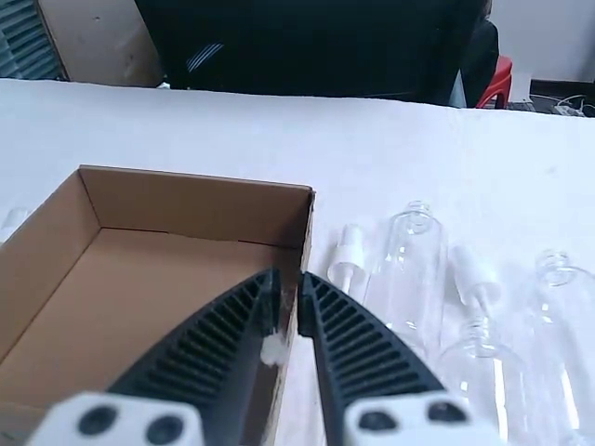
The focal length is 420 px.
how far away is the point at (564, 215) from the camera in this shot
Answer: 12.6 inches
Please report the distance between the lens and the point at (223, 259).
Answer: 11.1 inches
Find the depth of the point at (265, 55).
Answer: 23.2 inches
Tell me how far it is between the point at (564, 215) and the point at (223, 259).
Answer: 10.1 inches
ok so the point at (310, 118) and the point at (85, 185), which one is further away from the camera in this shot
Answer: the point at (310, 118)
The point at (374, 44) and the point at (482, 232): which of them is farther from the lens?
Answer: the point at (374, 44)
